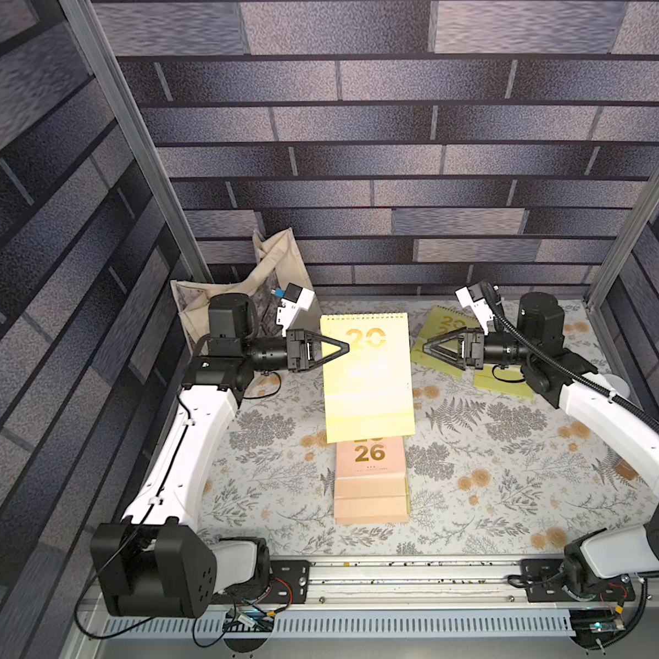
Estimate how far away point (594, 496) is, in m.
0.860
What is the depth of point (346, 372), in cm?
67.2
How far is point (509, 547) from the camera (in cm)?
79.9
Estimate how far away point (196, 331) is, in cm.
84.3
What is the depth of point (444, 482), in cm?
88.2
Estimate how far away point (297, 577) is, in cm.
75.7
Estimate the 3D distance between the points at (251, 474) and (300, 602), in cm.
28.0
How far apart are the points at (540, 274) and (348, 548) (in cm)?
92.6
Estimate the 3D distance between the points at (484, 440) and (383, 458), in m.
0.252
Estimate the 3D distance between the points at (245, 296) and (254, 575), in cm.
45.1
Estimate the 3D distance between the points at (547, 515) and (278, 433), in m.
0.625
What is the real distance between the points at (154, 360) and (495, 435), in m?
0.844
